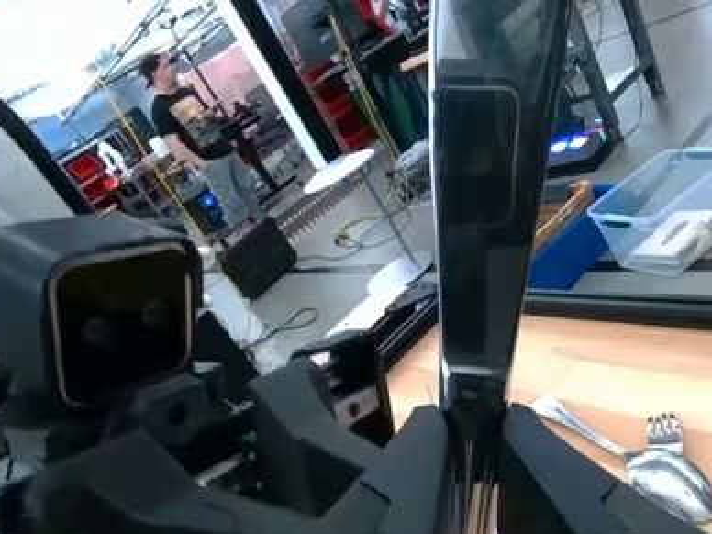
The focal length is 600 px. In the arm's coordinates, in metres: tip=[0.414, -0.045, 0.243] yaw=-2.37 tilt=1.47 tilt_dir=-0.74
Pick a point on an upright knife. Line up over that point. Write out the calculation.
Upright knife: at (478, 204)
Going straight down, the gripper lands at: (471, 434)
Gap right in the image ≈ 0.020 m
Gap up in the image ≈ 0.001 m
Image right, in the arm's axes = (cos(yaw), sin(yaw)) = (cos(-2.37), sin(-2.37)) = (-0.717, -0.697)
Image up, in the arm's axes = (-sin(yaw), cos(yaw)) = (0.697, -0.717)
Move = gap right * image right + gap up * image up = 0.020 * (-0.717, -0.697) + 0.001 * (0.697, -0.717) = (-0.014, -0.015) m
Target = tip + move = (0.414, -0.045) + (-0.014, -0.015) = (0.400, -0.060) m
Distance to move = sqrt((-0.014)^2 + (-0.015)^2) = 0.021 m
Lined up before the move (within 0.02 m)? 0.021 >= 0.02, so no
